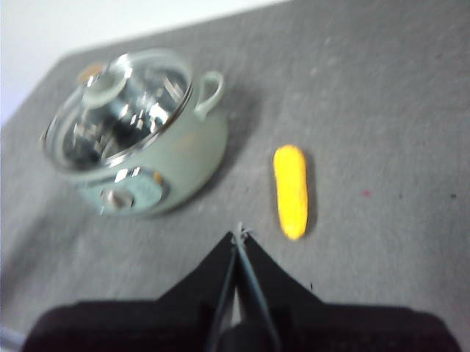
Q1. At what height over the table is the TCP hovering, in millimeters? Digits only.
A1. 253

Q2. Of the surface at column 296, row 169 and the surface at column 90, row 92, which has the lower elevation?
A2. surface at column 296, row 169

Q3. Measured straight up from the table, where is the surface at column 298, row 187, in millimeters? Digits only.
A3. 32

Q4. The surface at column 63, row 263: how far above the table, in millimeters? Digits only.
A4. 0

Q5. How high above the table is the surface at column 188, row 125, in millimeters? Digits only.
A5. 107

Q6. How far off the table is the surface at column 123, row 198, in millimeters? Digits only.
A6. 76

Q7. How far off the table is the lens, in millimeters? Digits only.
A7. 368

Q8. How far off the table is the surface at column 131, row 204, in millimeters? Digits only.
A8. 63

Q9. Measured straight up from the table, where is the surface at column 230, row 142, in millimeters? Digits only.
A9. 0

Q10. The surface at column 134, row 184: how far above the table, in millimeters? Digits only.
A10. 91

